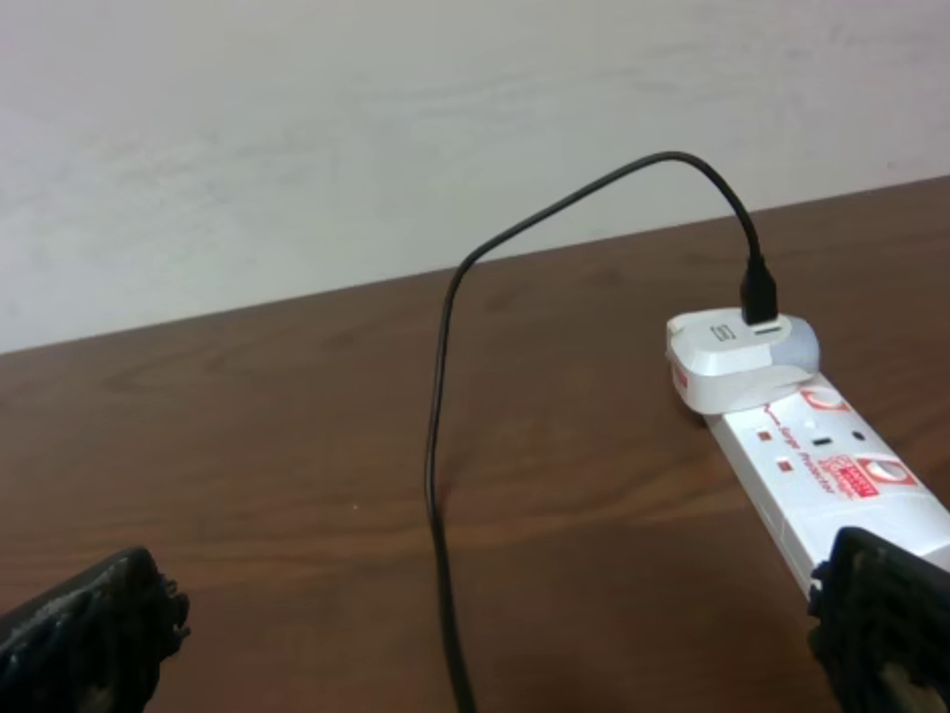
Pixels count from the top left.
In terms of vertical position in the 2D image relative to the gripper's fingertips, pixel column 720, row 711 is further down.
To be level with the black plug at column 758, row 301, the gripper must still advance 9.5in.
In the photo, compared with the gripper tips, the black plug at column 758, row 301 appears higher.
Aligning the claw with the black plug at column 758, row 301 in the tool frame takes 5.5in right and 1.5in down.
